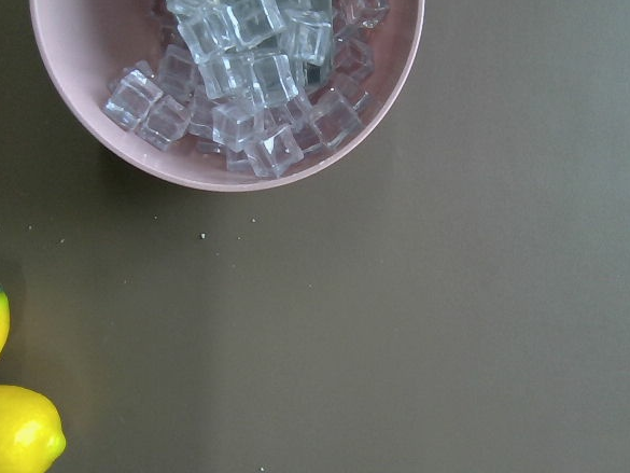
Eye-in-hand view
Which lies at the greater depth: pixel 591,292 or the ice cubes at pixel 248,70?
pixel 591,292
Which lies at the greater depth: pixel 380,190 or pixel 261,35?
pixel 380,190
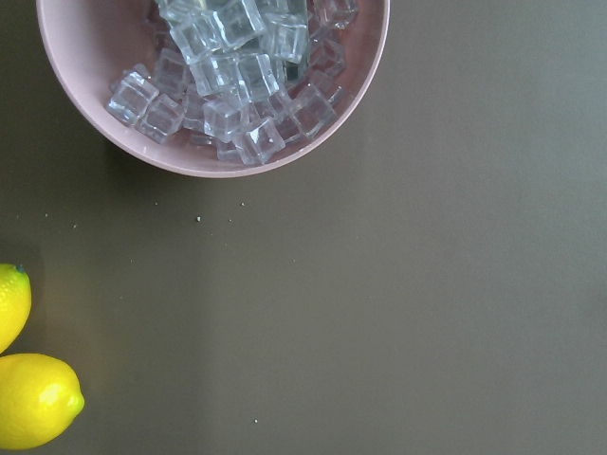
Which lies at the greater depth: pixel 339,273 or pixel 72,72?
pixel 339,273
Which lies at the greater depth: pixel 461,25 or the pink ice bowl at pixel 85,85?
pixel 461,25
